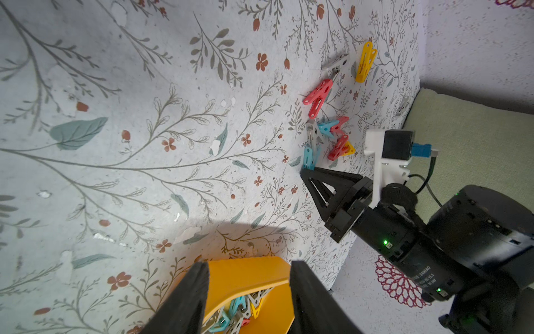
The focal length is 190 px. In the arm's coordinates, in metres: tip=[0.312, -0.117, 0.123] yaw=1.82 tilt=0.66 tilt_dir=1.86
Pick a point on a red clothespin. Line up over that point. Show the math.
Red clothespin: at (340, 149)
Spot straight below the gripper: (178, 177)
Error right in the image ≈ 0.289 m
Error up in the image ≈ -0.039 m (measured parallel to the ground, though from here the point appears above the landing spot)
Image right, in the arm's axes = (cos(yaw), sin(yaw)) = (cos(1.82), sin(1.82)) = (-0.247, 0.969)
Image up, in the arm's axes = (-sin(yaw), cos(yaw)) = (-0.969, -0.247)
Move = error right * image right + error up * image up = 0.289 * (-0.247, 0.969) + (-0.039) * (-0.969, -0.247) = (-0.034, 0.290) m
New position = tip + move = (0.312, -0.117) + (-0.034, 0.290) = (0.278, 0.173) m
Distance to move = sqrt((-0.034)^2 + 0.290^2) = 0.292 m
Lined up before the move (within 0.02 m)? 0.292 >= 0.02, so no
